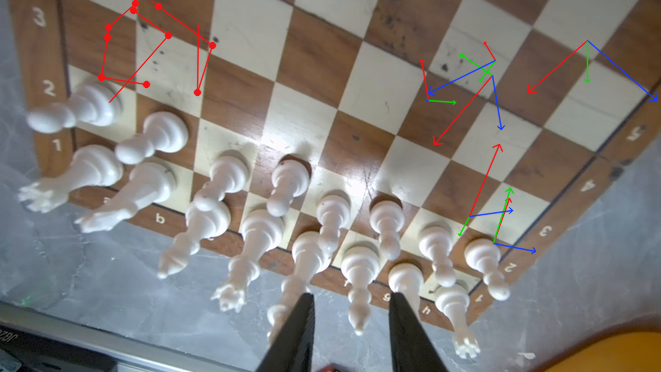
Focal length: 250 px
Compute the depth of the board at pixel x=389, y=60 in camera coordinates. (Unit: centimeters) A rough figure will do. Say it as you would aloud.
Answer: Nine centimetres.
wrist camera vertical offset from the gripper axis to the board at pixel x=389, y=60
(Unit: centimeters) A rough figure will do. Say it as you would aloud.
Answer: Up eight centimetres.
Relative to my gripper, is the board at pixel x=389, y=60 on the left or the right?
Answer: Right.
